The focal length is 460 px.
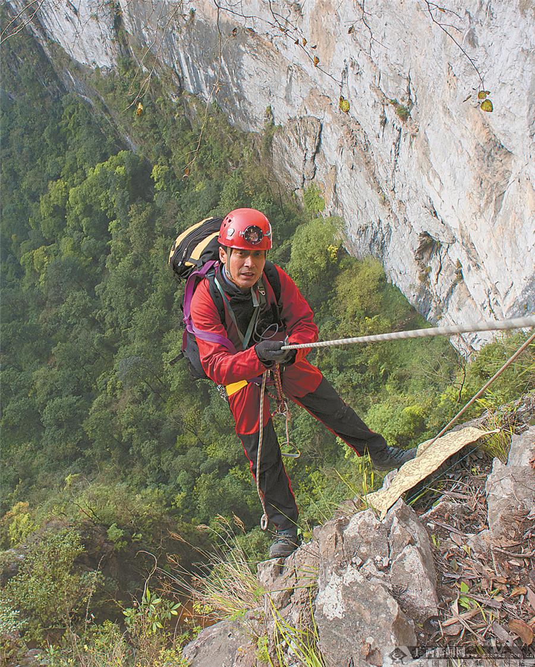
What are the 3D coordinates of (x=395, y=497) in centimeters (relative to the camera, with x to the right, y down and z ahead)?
(62, 79, 222)

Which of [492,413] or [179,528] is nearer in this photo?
[492,413]

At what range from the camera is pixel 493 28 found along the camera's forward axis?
3852 millimetres

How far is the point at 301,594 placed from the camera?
223 centimetres

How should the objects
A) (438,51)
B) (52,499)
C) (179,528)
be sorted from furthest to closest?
1. (52,499)
2. (179,528)
3. (438,51)

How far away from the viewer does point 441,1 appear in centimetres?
430

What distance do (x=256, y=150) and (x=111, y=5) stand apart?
6.87 meters

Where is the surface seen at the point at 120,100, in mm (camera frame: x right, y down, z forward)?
(-5768, -9112, 17953)

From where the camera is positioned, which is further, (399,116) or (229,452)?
(229,452)

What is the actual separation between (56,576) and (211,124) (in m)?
12.9

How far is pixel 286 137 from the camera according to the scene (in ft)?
39.0

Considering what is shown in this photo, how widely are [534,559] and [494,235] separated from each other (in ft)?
12.8

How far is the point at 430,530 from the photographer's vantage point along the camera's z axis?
2.06 m

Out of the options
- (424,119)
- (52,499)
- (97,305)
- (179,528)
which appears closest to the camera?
(424,119)

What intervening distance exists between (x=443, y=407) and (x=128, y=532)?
662 cm

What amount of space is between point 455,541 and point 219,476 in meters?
10.4

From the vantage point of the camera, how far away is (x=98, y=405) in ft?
49.0

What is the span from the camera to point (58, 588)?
22.5 feet

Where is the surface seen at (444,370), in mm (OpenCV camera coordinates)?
(3074, 641, 7961)

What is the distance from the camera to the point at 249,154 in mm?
13867

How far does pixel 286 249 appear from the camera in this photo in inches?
508

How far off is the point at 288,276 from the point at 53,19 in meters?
20.3

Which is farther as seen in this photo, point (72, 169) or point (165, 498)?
point (72, 169)
